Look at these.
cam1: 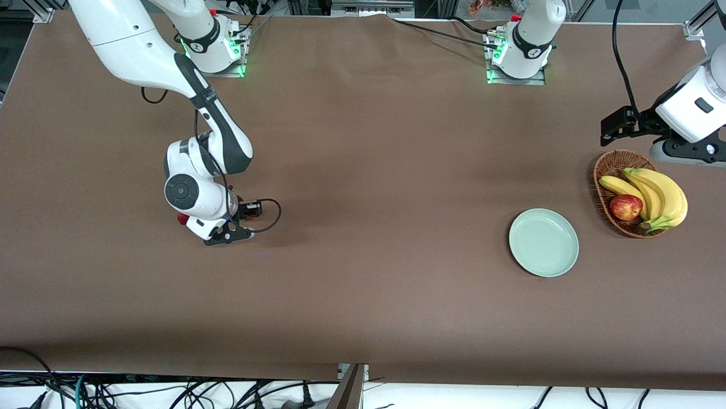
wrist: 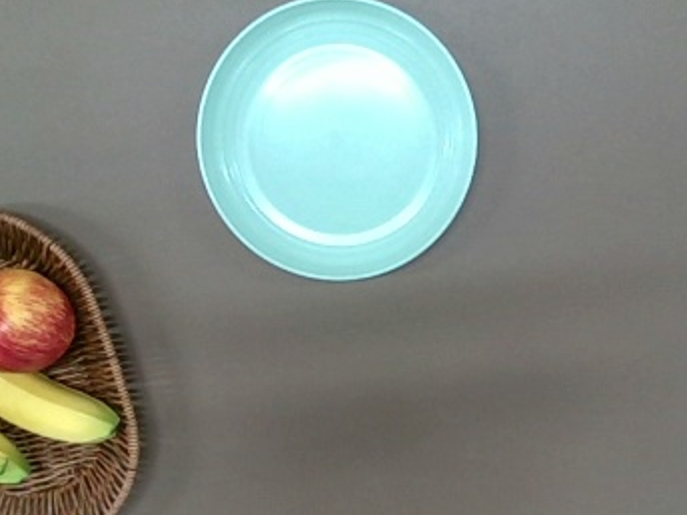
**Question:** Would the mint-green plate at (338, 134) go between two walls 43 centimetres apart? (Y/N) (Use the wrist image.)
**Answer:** Y

